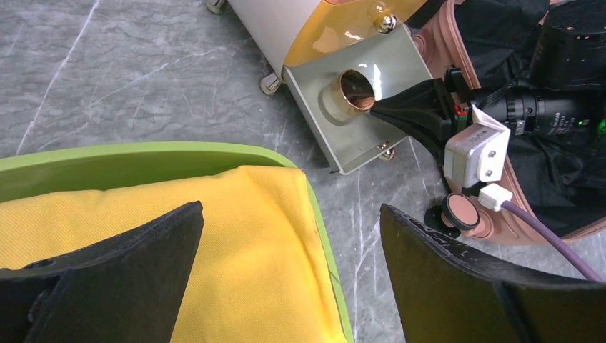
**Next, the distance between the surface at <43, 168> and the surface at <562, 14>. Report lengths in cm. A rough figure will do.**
41 centimeters

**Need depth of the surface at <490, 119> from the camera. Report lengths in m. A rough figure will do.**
0.26 meters

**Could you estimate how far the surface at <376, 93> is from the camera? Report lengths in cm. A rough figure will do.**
43 centimeters

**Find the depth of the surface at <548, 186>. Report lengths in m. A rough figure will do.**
0.60 meters

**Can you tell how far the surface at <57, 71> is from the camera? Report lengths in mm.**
295 millimeters

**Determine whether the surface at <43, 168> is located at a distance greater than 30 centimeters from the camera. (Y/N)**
N

